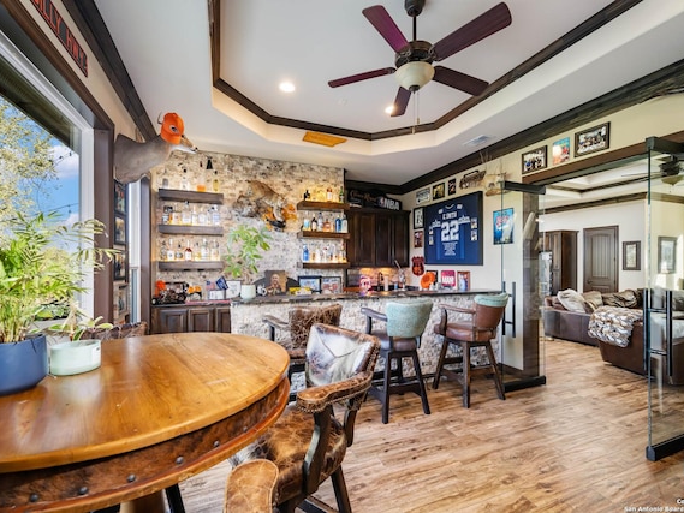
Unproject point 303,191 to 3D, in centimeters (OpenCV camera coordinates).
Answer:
(-63, -107, 541)

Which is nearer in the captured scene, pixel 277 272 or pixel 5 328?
pixel 5 328

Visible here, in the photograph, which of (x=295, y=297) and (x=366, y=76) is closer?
(x=366, y=76)

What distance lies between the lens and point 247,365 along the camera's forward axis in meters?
1.17

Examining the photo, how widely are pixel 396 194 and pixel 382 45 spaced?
13.6 ft

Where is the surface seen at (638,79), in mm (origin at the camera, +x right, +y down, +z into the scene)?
(2571, -1530, 2846)

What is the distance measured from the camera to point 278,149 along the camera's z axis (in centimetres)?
468

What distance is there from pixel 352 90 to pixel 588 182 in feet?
18.0

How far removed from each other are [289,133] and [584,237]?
7480 mm

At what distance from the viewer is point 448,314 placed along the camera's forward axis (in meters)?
3.81

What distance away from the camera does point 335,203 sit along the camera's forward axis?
17.7ft

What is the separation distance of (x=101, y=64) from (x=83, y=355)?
7.90 feet

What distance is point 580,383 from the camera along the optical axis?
379 centimetres

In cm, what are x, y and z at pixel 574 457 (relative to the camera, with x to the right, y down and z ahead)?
(164, 142, 233)

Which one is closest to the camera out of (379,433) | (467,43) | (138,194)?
(467,43)

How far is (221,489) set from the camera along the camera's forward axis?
2049 mm

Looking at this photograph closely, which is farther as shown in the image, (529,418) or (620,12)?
(529,418)

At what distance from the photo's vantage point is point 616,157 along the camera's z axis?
122 inches

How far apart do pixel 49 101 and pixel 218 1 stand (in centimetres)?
127

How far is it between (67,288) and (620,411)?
13.9ft

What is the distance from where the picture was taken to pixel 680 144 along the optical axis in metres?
2.49

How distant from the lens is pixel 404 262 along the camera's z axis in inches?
262

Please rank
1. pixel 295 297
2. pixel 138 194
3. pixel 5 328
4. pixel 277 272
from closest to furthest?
pixel 5 328 < pixel 295 297 < pixel 138 194 < pixel 277 272
